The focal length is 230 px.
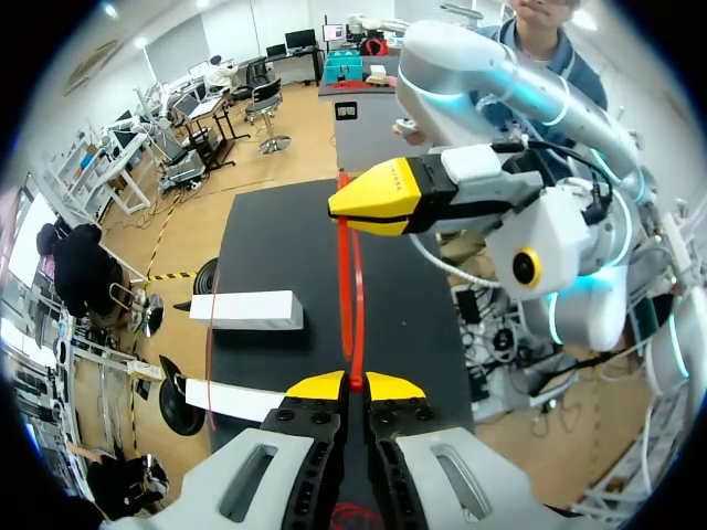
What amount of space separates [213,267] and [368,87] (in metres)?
1.546

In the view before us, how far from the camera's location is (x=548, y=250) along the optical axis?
0.355ft

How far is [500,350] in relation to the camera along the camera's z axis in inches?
43.36

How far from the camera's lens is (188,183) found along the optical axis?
1.974 meters

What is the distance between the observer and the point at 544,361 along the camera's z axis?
87.5 cm

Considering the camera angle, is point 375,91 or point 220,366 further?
point 375,91

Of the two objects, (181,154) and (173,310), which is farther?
(181,154)

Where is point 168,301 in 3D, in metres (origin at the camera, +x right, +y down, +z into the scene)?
(-1.531, 0.235, 1.415)

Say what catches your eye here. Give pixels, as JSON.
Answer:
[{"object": "tape", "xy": [359, 314]}]

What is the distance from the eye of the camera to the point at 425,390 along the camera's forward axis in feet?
1.618

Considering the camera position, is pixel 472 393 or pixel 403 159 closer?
pixel 403 159

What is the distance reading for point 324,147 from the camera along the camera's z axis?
2160mm

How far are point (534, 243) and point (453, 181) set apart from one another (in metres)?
0.071

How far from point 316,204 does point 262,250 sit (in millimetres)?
234

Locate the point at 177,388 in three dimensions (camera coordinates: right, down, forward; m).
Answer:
(-0.677, 0.431, 0.596)

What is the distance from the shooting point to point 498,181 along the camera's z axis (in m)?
0.105

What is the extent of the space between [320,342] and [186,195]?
2.508m

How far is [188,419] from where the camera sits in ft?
1.995
